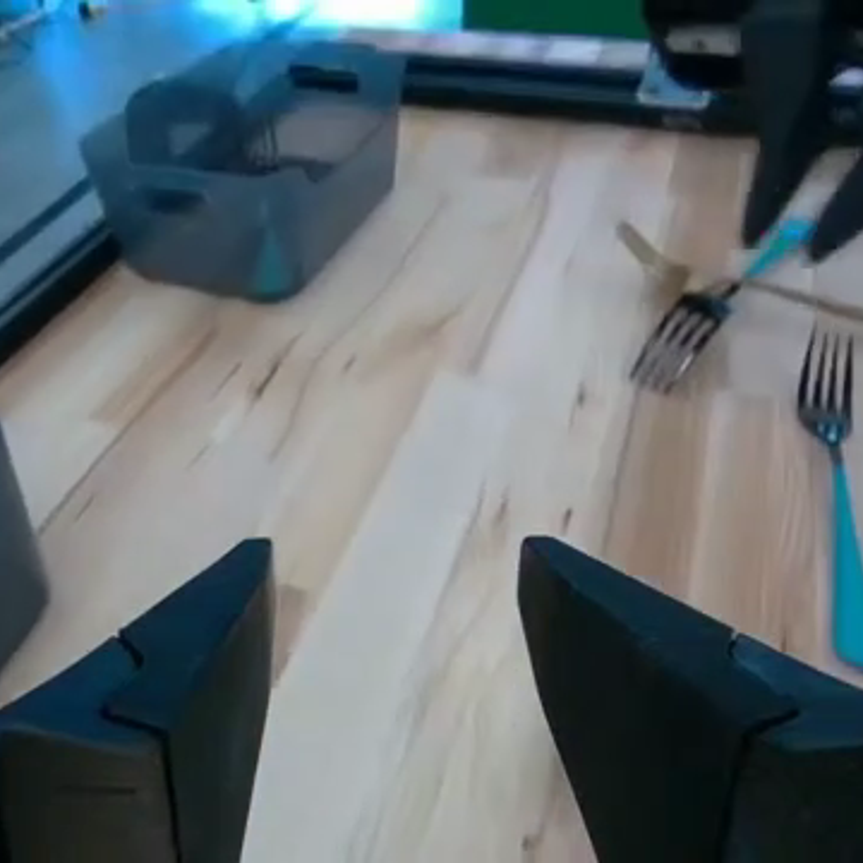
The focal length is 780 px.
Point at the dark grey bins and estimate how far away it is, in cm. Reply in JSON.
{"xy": [250, 154], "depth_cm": 57.6}
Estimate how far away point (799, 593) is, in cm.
29.0
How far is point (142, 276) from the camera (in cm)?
47.7
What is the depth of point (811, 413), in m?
0.355
